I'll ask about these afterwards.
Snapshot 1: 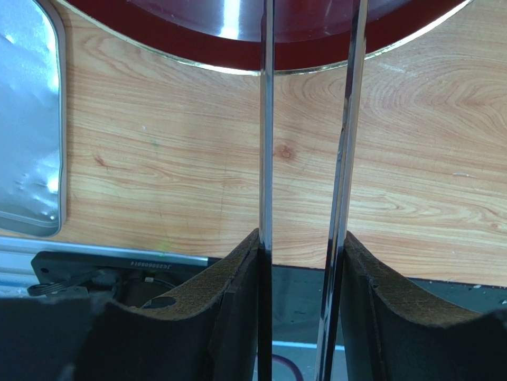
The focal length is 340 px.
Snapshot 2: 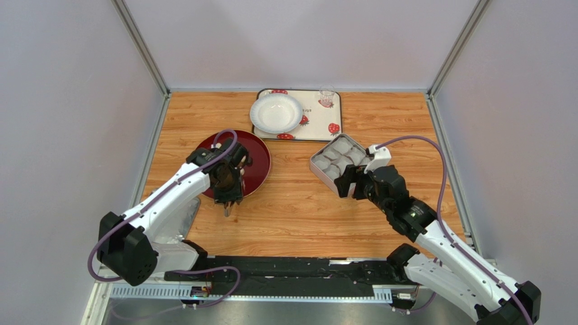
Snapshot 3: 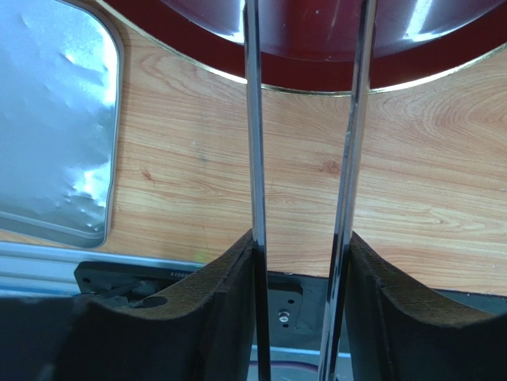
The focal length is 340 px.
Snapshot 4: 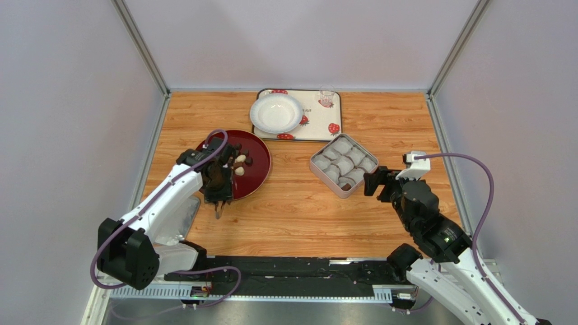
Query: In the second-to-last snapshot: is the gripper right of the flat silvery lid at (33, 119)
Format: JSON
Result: {"estimate": true}
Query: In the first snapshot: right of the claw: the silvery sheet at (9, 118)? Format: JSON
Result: {"estimate": false}
